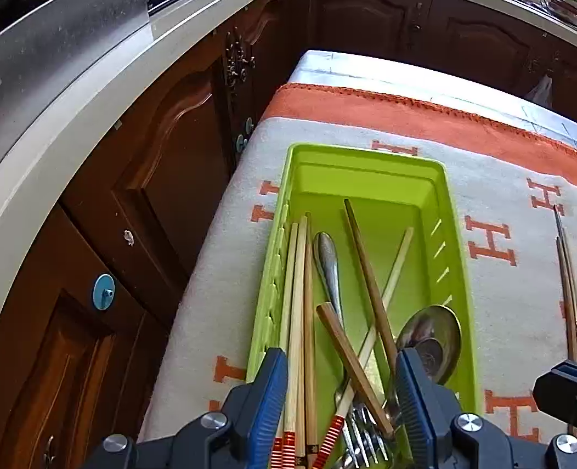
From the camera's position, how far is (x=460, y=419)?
0.067 meters

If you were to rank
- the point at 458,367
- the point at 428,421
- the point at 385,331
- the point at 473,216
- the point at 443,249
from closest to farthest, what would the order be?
the point at 428,421 → the point at 458,367 → the point at 385,331 → the point at 443,249 → the point at 473,216

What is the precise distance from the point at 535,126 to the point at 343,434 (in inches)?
18.36

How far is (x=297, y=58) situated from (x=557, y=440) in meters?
1.016

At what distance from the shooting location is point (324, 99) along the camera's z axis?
0.362 m

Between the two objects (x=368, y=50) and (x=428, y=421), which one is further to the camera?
(x=368, y=50)

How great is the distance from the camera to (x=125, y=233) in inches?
13.19

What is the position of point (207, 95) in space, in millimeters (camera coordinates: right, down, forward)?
(-127, -213, 475)

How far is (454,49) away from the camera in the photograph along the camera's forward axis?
2.426ft

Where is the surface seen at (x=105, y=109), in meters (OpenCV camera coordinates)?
(-0.154, -0.106, 0.238)

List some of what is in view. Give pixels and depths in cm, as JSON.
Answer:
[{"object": "fork", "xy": [363, 429], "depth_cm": 15.5}, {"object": "lime-green tray", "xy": [372, 160], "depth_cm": 24.3}, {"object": "pale countertop", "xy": [87, 105], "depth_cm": 21.4}]

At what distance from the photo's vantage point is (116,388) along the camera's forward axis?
0.322 meters

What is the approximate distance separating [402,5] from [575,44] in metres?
0.498

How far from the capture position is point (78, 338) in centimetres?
27.1

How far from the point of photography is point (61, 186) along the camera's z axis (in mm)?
206

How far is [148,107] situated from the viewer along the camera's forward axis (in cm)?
33.0

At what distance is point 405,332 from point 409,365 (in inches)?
3.60
